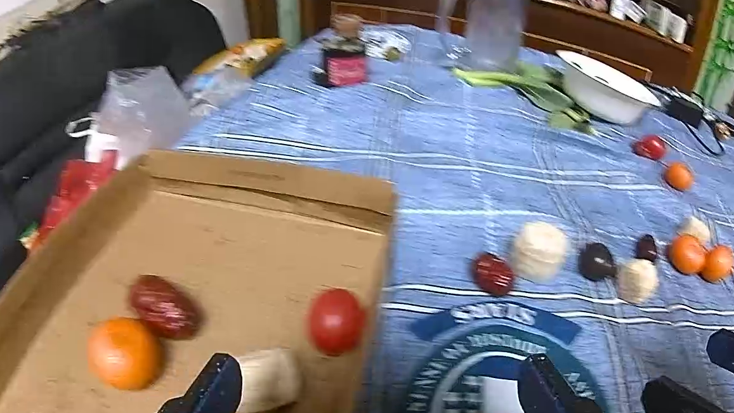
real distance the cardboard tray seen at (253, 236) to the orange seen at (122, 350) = 12.3 centimeters
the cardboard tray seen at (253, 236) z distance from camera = 25.0 centimeters
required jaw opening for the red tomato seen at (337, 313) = 2.7 centimeters
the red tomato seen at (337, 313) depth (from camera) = 18.1 centimeters
